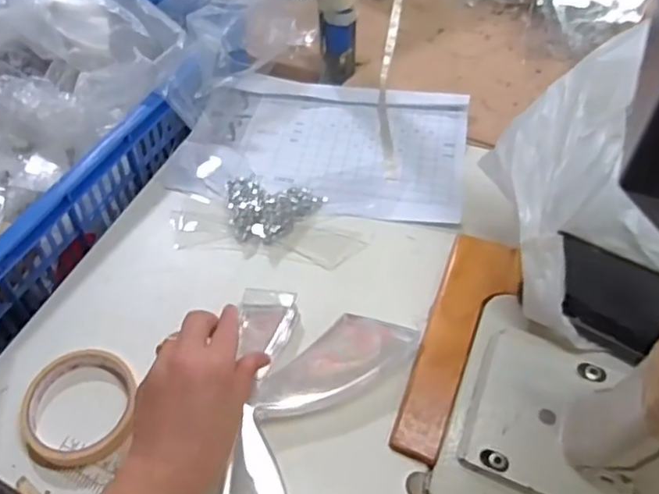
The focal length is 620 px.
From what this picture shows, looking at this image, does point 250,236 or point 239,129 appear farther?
point 239,129

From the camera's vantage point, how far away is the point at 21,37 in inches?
28.11

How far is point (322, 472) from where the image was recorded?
17.80 inches

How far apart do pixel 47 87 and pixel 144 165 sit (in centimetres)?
15.3

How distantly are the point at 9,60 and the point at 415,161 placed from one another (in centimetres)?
52.7

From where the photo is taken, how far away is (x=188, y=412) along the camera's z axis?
39.3 centimetres

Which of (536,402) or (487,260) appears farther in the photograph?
(487,260)

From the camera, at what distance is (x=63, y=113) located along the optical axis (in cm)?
66.6

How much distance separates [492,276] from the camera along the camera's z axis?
0.532 metres

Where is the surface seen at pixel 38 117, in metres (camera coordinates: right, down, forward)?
(-0.331, -0.147, 0.650)

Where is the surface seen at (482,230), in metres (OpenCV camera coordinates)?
(0.135, -0.017, 0.593)

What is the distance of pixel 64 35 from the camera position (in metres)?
0.724

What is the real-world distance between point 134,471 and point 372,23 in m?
0.694

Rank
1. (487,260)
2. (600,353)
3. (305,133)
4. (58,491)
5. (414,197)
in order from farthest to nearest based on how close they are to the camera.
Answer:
1. (305,133)
2. (414,197)
3. (487,260)
4. (600,353)
5. (58,491)

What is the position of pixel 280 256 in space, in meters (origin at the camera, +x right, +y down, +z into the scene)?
(-0.047, 0.008, 0.575)

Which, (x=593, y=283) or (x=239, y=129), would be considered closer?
(x=593, y=283)

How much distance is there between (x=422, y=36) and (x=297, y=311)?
476mm

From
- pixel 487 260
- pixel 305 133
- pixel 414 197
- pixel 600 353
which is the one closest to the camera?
pixel 600 353

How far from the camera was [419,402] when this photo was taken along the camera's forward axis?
0.480m

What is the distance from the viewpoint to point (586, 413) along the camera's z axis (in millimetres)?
459

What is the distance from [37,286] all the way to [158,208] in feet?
0.466

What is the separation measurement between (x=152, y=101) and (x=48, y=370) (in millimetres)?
298

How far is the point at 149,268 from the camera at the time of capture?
0.558 meters
